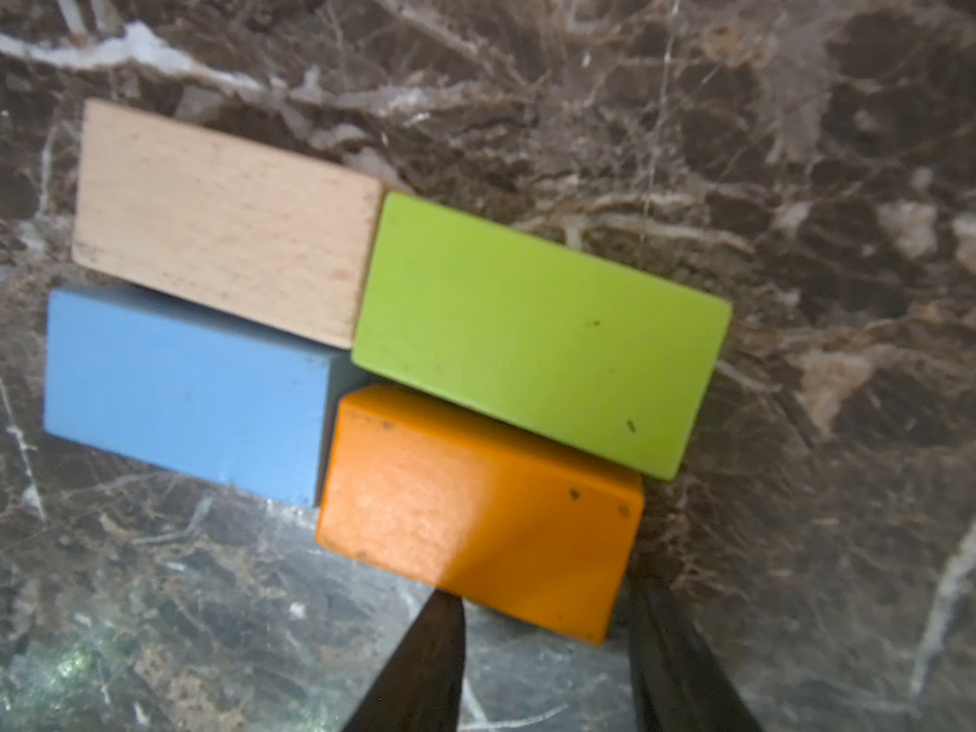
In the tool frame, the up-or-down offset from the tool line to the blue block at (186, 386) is 4.0 cm up.
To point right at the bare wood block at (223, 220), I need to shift 6.0 cm to the left and 6.8 cm up.
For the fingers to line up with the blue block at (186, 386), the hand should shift 7.0 cm to the left.
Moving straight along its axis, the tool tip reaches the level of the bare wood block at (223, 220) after 2.1 cm.
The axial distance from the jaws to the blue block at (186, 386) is 1.3 cm.
